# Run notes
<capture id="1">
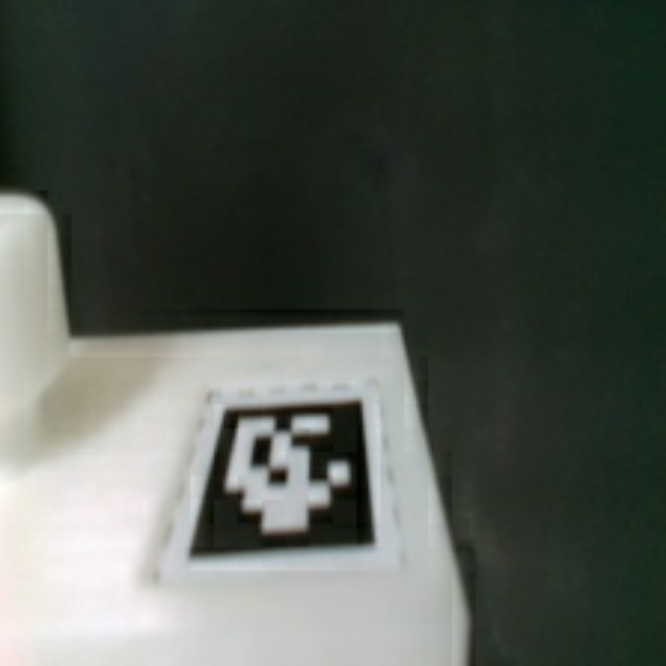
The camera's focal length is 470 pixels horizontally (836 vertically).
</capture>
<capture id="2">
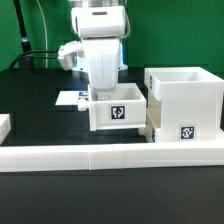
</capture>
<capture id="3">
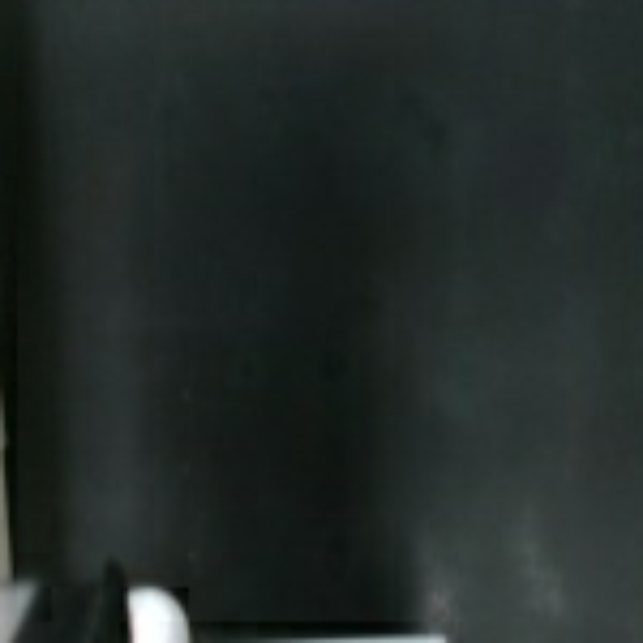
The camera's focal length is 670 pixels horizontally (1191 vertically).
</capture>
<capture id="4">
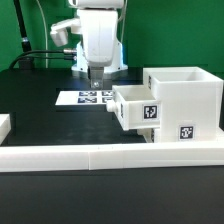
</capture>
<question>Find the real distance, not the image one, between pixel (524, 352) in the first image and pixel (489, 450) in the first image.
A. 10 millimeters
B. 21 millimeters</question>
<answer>B. 21 millimeters</answer>
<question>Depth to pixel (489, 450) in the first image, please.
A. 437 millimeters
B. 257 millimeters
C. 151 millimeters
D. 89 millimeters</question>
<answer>C. 151 millimeters</answer>
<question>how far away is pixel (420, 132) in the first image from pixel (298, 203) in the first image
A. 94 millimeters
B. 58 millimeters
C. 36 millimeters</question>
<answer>C. 36 millimeters</answer>
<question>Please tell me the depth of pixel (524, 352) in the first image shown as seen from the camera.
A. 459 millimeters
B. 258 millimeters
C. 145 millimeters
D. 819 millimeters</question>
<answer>C. 145 millimeters</answer>
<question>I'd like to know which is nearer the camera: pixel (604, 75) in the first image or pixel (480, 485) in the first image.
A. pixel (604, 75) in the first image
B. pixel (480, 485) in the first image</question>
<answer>A. pixel (604, 75) in the first image</answer>
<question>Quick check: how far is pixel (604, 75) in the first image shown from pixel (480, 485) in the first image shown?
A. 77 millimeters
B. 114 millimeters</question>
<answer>A. 77 millimeters</answer>
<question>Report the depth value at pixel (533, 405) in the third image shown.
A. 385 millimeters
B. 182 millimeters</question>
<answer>B. 182 millimeters</answer>
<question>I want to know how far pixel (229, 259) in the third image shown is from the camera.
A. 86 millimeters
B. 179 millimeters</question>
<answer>B. 179 millimeters</answer>
